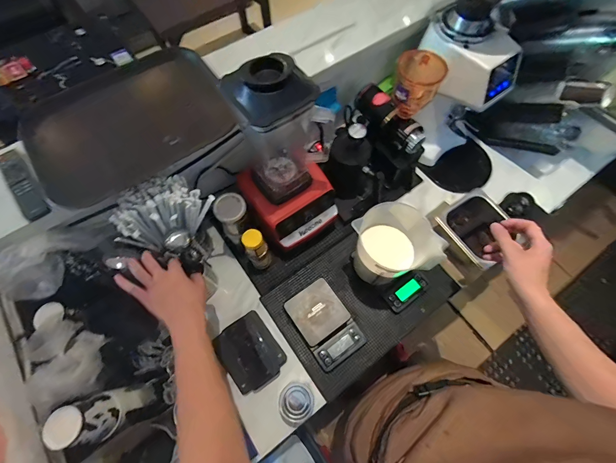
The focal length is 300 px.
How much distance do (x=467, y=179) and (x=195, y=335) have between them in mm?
994

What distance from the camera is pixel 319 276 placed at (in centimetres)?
80.5

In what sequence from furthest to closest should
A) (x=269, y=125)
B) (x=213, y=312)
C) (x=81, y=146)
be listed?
(x=81, y=146)
(x=213, y=312)
(x=269, y=125)

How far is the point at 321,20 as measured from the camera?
756 mm

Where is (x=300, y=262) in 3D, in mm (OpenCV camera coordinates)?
(-21, 87, 822)

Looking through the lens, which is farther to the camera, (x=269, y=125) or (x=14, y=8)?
(x=14, y=8)

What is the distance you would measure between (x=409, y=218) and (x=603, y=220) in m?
1.287

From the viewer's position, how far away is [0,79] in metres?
1.488

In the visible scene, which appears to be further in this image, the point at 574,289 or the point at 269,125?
the point at 574,289

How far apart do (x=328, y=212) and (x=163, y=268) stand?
0.404 meters

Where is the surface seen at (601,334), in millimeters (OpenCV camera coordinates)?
(1430, 501, 1443)

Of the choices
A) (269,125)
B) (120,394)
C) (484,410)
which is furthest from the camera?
(120,394)

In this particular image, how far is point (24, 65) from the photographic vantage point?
1459 millimetres

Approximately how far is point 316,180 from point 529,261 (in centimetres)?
45.0

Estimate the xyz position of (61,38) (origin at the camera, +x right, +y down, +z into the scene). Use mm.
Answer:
(-1324, -1034, 1588)

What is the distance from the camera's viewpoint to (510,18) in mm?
701

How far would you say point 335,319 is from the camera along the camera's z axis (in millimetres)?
733

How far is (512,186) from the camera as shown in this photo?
0.970 m

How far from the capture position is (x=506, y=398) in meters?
0.341

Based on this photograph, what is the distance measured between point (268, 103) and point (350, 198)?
424 mm

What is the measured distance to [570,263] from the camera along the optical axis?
157.1 centimetres

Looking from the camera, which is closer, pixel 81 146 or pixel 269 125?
pixel 269 125

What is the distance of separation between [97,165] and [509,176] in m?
1.514
